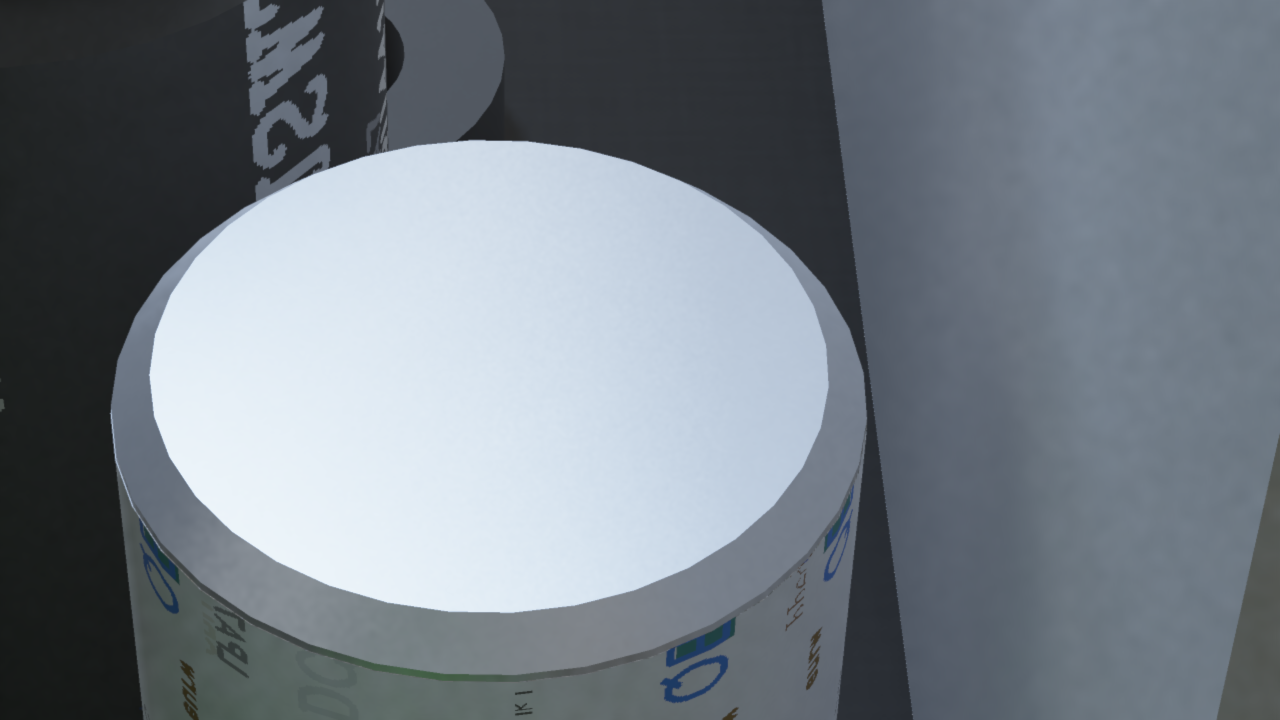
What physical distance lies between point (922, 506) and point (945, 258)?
0.126 ft

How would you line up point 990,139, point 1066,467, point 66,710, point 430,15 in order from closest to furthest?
point 1066,467 → point 990,139 → point 66,710 → point 430,15

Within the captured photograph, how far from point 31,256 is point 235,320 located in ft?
0.145

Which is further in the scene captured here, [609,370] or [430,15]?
[430,15]

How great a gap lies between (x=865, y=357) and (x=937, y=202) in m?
0.078

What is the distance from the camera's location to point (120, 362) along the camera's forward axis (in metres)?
0.343

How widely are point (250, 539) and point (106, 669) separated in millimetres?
110

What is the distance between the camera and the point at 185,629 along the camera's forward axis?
13.04 inches

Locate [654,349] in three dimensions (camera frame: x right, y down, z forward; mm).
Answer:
(1, -1, 341)

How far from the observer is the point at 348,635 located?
31.7cm

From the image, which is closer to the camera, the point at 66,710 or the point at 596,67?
the point at 66,710

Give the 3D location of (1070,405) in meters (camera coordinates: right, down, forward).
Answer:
(0.041, 0.004, 0.332)

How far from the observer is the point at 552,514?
0.325 meters

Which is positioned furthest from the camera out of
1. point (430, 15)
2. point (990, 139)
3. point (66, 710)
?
point (430, 15)

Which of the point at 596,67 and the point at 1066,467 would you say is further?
the point at 596,67

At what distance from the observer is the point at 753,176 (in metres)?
0.528

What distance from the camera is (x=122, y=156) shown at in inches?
14.62

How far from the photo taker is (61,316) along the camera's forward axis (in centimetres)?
38.4

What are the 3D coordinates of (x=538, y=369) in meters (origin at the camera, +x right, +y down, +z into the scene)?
(-0.010, 0.001, 0.339)

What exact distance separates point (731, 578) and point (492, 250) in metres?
0.048

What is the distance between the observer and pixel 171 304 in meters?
0.344

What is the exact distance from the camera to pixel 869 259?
49.7 cm
